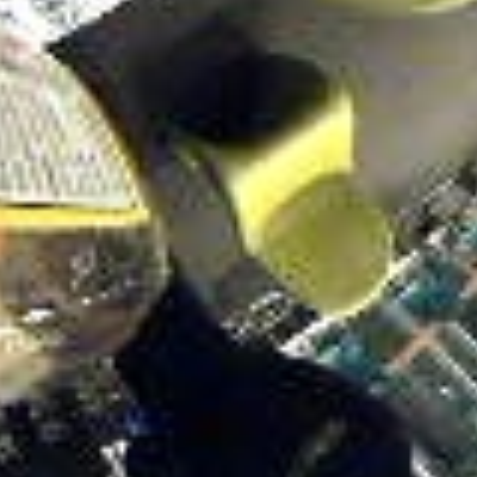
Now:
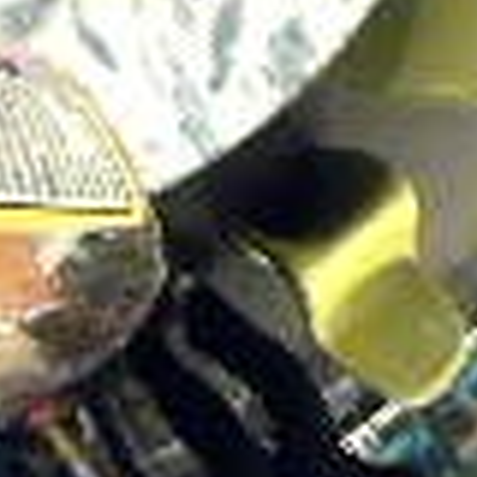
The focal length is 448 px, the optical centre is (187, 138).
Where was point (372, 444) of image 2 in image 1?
[306, 350]
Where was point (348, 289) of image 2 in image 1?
[280, 197]
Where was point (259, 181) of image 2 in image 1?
[195, 86]
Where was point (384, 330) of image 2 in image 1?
[315, 241]
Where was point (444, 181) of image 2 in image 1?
[380, 91]
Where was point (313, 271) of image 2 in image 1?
[242, 176]
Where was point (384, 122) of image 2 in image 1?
[324, 29]
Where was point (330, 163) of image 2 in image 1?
[269, 71]
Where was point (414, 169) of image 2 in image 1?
[352, 79]
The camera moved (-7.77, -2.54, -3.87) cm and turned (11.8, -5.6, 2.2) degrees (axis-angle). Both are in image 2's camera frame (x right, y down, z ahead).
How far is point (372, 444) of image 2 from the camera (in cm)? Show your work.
In image 1: (306, 350)
Lens distortion: too large to triangulate
Estimated depth ≈ 259.9 cm
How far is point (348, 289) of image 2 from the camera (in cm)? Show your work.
In image 1: (280, 197)
Lens distortion: too large to triangulate
Estimated depth ≈ 147.9 cm
